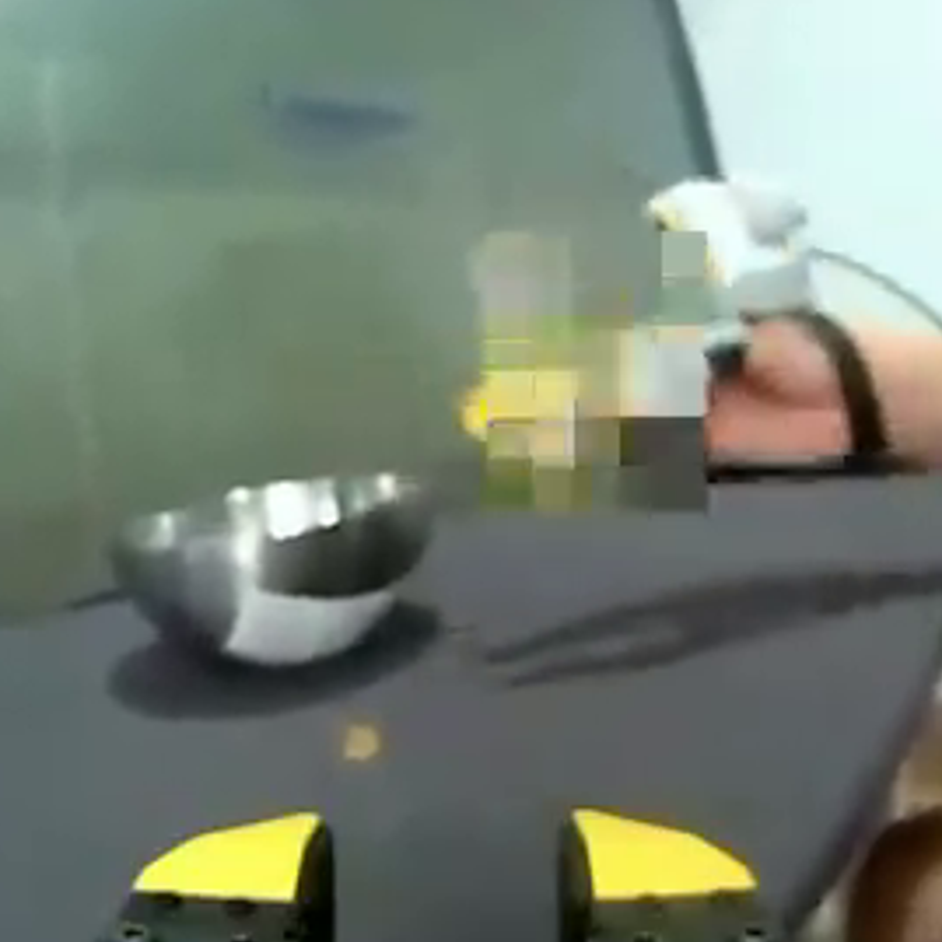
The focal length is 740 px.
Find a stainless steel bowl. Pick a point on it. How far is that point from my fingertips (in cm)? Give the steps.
Where the fingertips would meet: pixel (430, 752), depth ≈ 12.4 cm
Stainless steel bowl: pixel (271, 576), depth ≈ 35.1 cm
Ahead = object depth − fingertip depth = 35.1 − 12.4 = 22.7 cm
Right of the fingertips ≈ -8.2 cm
Down from the fingertips ≈ 0.2 cm
Total distance = √(ahead² + right² + down²) = √(22.7² + (-8.2)² + 0.2²) = 24.1 cm
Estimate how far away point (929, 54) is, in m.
1.061
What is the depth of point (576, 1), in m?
1.236
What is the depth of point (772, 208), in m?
0.318
